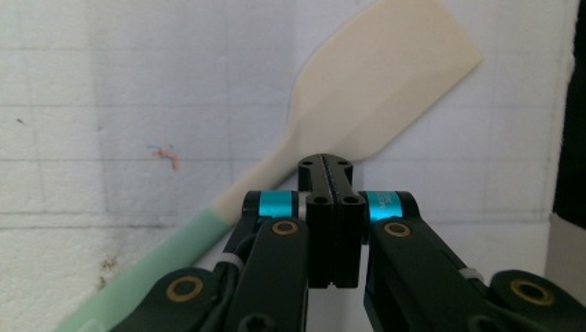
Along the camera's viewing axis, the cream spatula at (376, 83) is 0.106 m out.
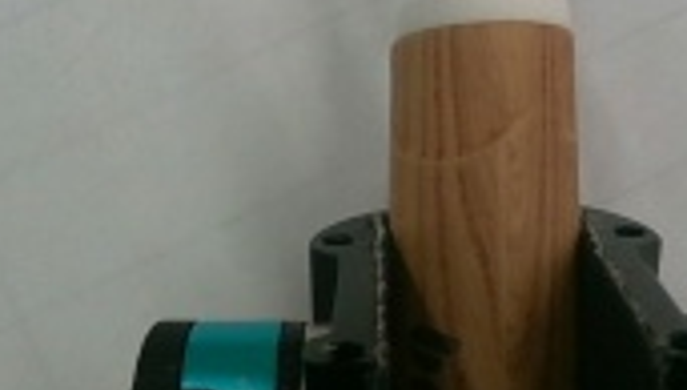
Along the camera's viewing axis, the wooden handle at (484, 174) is 0.079 m out.
